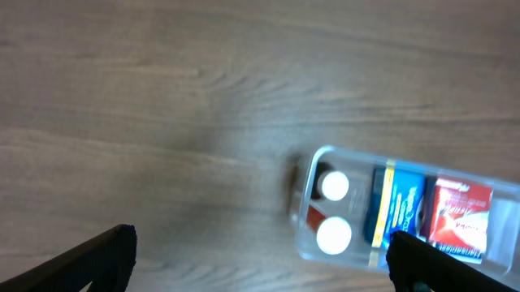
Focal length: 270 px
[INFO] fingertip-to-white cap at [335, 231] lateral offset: right 73 mm
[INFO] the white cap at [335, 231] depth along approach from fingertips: 126 mm
